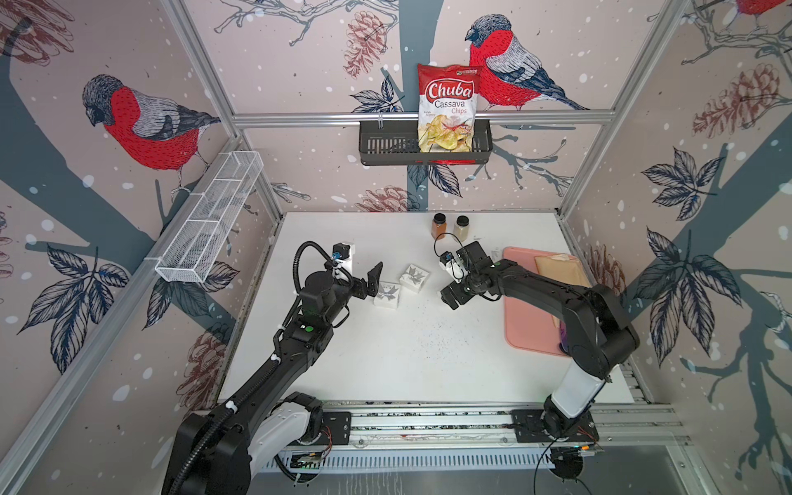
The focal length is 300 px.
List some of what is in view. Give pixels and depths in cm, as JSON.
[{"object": "orange spice jar", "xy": [439, 223], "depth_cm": 108.1}]
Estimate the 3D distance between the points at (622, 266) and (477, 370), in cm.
56.6
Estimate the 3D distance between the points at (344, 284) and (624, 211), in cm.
86.8
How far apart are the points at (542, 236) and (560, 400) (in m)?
0.662
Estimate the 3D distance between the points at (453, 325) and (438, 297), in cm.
10.2
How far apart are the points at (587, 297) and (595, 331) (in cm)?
7.7
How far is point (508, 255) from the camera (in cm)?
109.0
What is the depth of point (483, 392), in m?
0.810
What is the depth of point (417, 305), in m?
0.969
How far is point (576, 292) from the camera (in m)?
0.524
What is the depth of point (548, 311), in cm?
56.0
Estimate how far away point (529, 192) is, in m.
1.207
